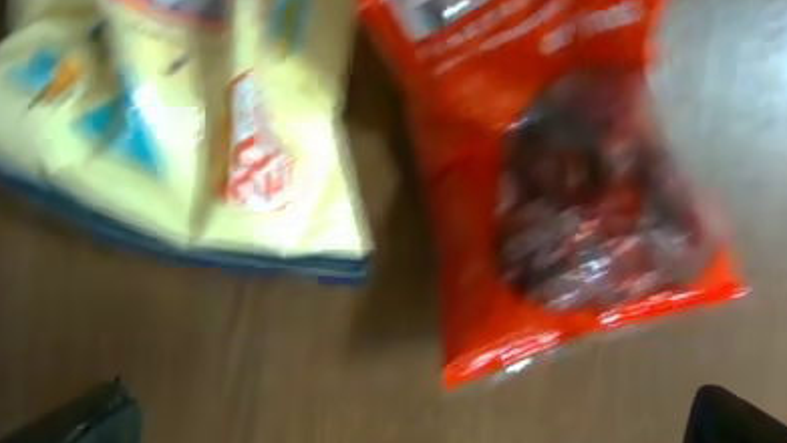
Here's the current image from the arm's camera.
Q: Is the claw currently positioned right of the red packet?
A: no
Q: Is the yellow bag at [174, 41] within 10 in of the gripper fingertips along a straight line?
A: yes
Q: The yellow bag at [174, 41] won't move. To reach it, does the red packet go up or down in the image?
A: up
